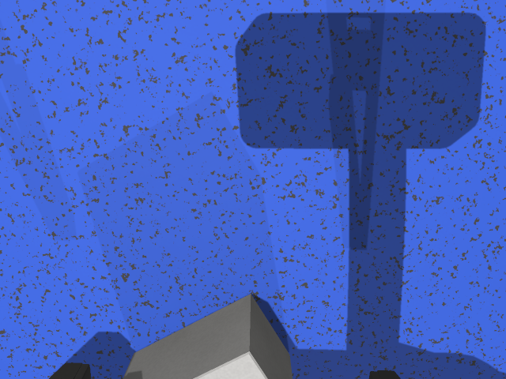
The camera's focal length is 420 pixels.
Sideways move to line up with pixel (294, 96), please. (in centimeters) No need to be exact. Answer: 2 centimeters to the right
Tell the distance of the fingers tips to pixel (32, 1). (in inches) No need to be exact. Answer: 5 inches
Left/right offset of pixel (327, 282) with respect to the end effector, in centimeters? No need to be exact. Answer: 3 centimeters to the right
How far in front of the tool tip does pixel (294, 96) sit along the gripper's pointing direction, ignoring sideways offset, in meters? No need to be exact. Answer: 0.02 meters
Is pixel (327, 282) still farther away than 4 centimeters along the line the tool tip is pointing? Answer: nope
